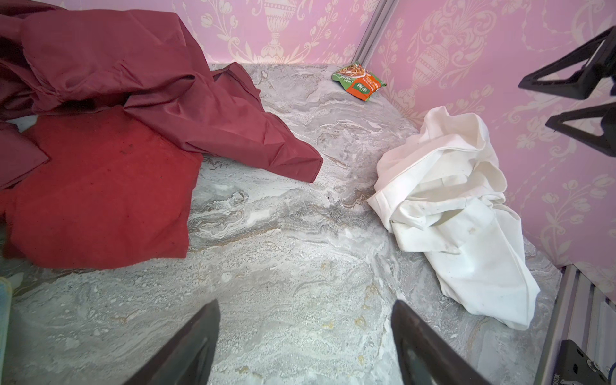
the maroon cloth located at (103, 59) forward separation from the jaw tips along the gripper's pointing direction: 17 centimeters
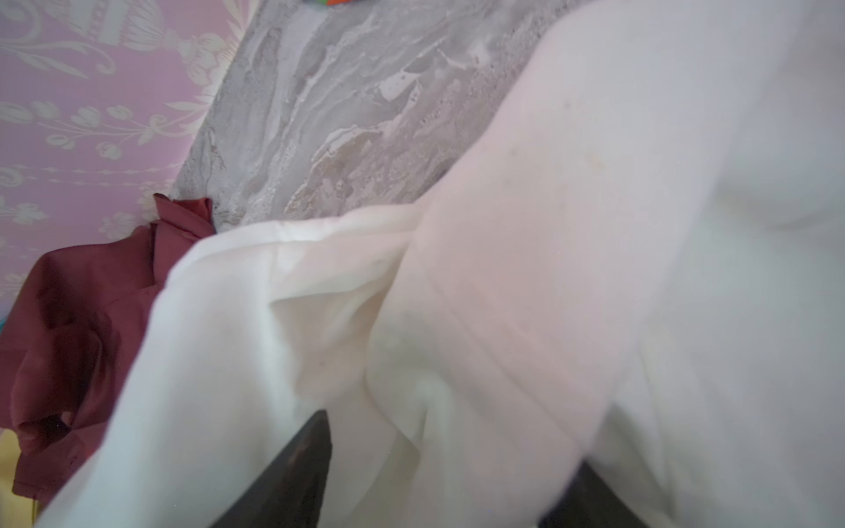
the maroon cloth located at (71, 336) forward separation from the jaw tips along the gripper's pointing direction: 19 centimeters
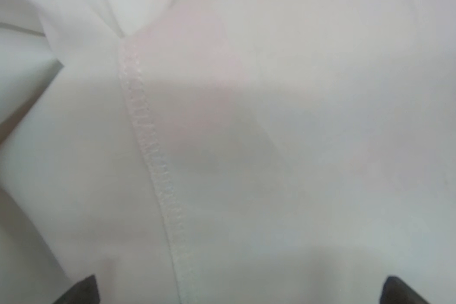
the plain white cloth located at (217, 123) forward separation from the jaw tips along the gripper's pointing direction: 3 centimeters
